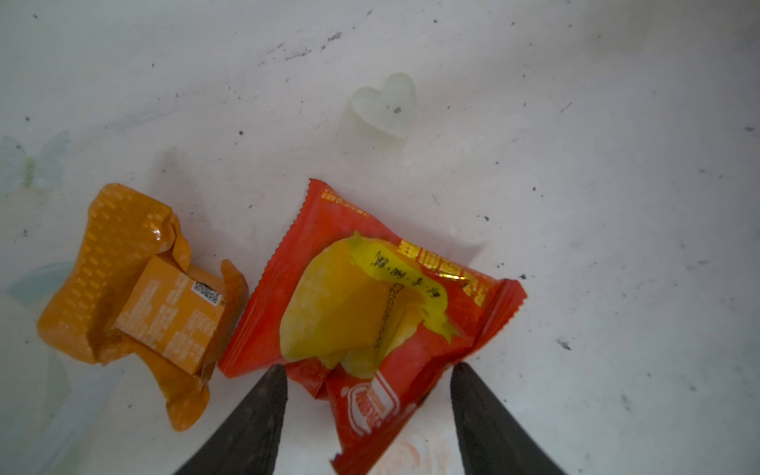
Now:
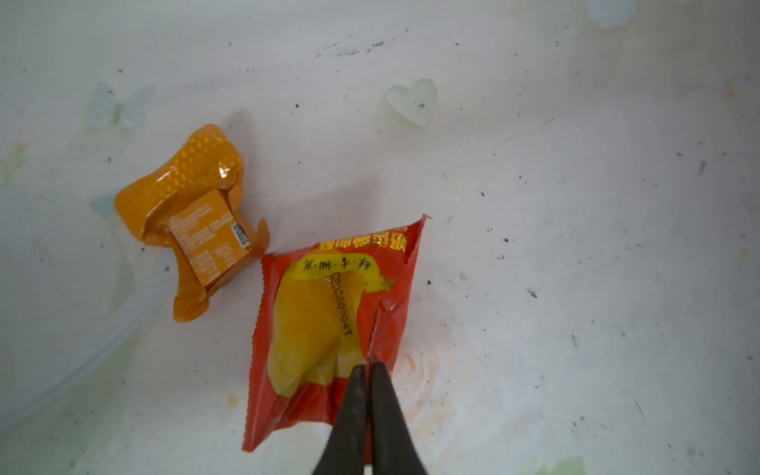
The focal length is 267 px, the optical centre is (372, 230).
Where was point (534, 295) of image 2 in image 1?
[567, 346]
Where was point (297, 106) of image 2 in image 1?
[241, 133]
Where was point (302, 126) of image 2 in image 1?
[249, 159]
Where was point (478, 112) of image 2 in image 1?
[471, 108]
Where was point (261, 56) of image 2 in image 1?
[191, 75]
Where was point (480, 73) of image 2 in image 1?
[469, 54]
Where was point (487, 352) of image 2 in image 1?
hidden
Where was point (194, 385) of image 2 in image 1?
out of view
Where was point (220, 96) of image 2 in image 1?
[148, 134]
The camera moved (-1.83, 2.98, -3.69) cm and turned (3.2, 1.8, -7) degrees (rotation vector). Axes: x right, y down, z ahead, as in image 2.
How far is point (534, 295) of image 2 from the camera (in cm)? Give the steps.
In image 1: (567, 346)
Lens distortion: small
Without the rotation = (567, 346) rotated by (-3.2, -1.8, 7) degrees = (543, 384)
Disparity in y = 384 − 295 = 89 px
Pixels from centre = 384 − 230 = 154 px
Depth = (focal length × move down − pixels from centre × move ahead) ÷ disparity = (267 × 2.98 − 154 × (-3.69)) ÷ 89 = (795.66 − (-568.26)) ÷ 89 = 1363.92 ÷ 89 = 15.3 cm
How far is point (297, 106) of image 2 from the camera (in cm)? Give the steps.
In image 1: (241, 133)
Lens distortion: small, but non-square pixels can throw off triangulation
Depth ≈ 18.2 cm
